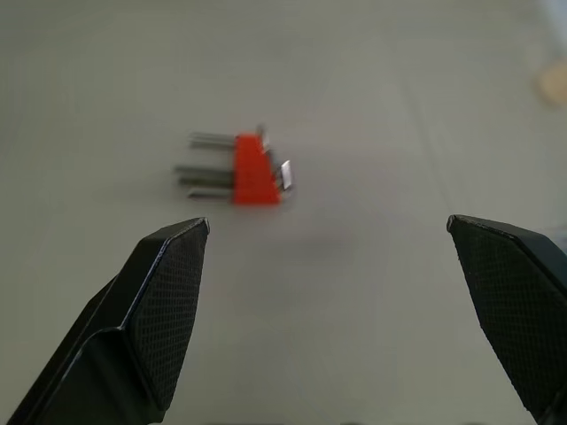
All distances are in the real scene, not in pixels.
I want to know how far the spot at pixel (140, 344) is from the spot at pixel (227, 166). Tell me briefly. Best guess: 17.6 centimetres.
Estimate the distance from the camera to the spot at pixel (491, 293). Tell me briefly. That's 8.1 centimetres.
Distance from camera to the spot at pixel (227, 166): does it exceed 15 centimetres? Yes or no? yes
